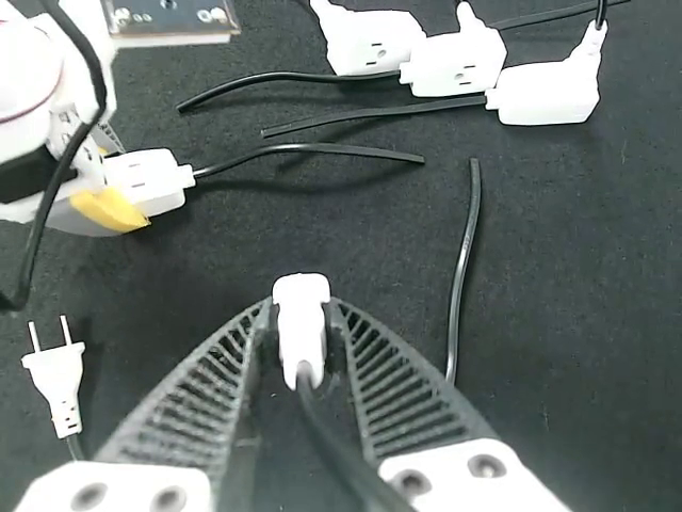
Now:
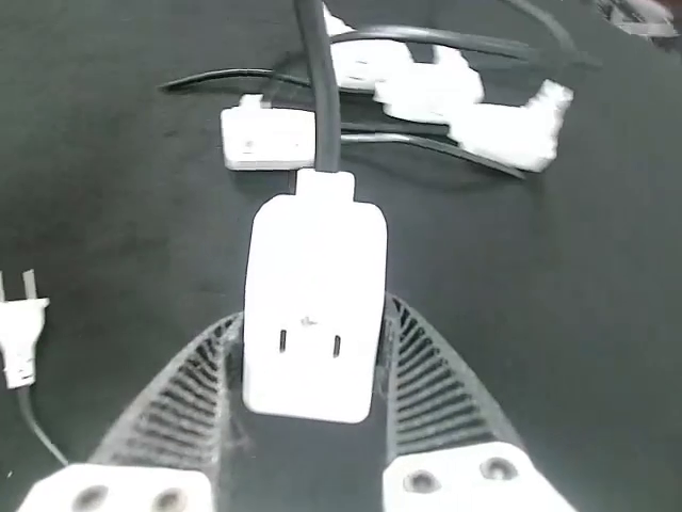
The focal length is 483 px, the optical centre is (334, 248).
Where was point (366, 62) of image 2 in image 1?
[380, 43]
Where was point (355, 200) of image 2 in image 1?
hidden
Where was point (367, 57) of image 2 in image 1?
[377, 36]
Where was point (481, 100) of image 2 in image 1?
[511, 63]
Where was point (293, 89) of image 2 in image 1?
[313, 87]
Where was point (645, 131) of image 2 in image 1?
out of view
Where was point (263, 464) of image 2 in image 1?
[333, 492]
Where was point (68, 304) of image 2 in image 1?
[107, 344]
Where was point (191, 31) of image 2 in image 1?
[196, 50]
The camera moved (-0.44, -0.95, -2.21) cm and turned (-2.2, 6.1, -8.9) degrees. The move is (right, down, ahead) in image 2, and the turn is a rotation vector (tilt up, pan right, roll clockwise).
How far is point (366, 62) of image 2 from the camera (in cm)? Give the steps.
In image 1: (380, 43)
Lens distortion: small
Corrected for the turn = (380, 43) rotated by (2.2, -6.1, 8.9) degrees = (362, 28)
Parallax in y = 28 − 62 = -34 px
Pixels from centre = 28 − 248 = -220 px
Depth = (focal length × move down − pixels from centre × move ahead) / parallax = (483 × (-0.95) − (-220) × (-2.21)) / (-34) = (-458.85 − 486.2) / (-34) = -945.05 / (-34) = 27.8 cm
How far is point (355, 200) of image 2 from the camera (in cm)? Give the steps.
In image 1: hidden, so can't triangulate
Depth by eye ≈ 27.9 cm
